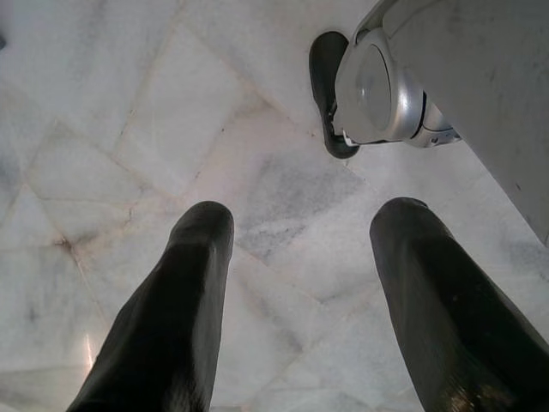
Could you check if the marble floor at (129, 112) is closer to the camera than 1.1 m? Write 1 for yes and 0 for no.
1
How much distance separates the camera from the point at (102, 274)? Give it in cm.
69.4 cm
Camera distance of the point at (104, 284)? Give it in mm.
702 mm
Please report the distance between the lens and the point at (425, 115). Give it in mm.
222 mm
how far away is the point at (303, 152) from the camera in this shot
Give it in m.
0.593 m
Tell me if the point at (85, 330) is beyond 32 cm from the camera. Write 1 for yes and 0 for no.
1
